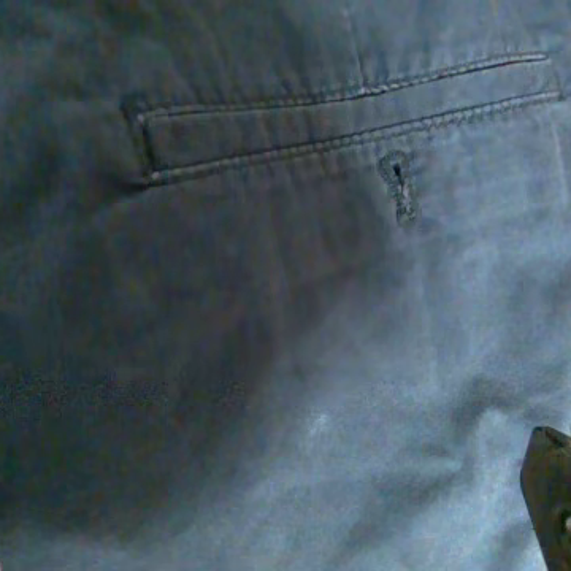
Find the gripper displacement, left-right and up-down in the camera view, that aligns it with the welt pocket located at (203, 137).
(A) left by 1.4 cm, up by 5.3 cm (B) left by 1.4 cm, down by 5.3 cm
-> A
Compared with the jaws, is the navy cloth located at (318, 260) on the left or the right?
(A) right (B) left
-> A
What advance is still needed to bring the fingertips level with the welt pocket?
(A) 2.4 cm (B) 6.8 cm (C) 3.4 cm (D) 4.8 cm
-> D
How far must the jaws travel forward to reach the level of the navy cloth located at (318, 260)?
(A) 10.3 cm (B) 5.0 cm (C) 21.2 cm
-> B
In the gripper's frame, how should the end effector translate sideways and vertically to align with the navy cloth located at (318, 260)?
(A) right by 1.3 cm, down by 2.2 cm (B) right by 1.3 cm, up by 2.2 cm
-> B
